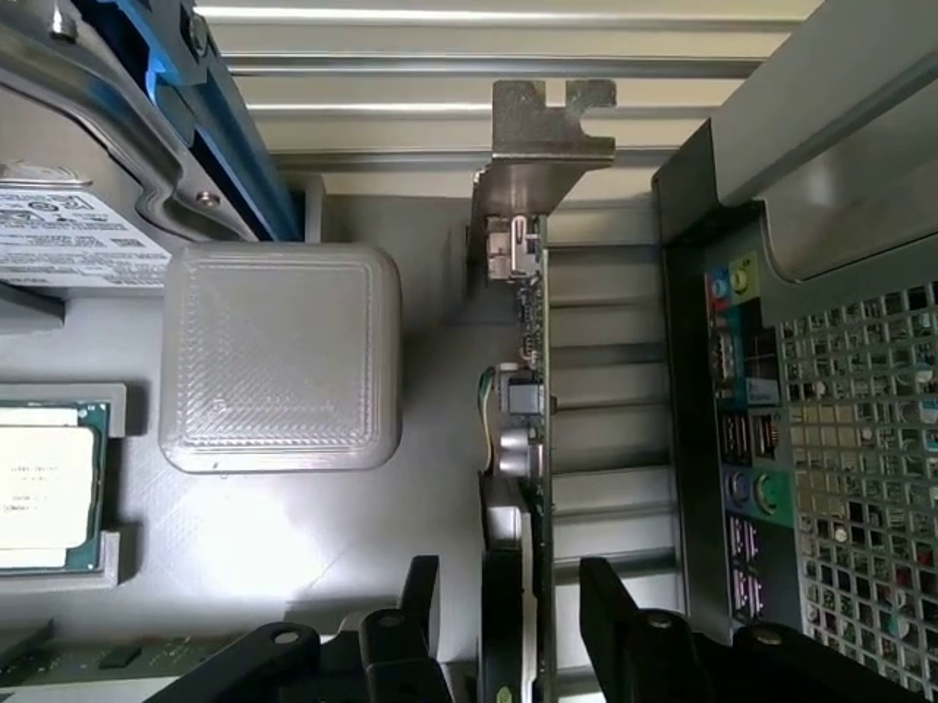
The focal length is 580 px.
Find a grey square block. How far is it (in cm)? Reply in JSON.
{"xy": [280, 361], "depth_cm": 6.7}
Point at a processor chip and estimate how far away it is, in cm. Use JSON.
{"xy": [44, 484], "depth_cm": 17.9}
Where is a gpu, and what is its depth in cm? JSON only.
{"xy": [531, 425], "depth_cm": 13.3}
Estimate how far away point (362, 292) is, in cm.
6.9
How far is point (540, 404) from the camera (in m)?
0.129
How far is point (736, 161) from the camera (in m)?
0.167
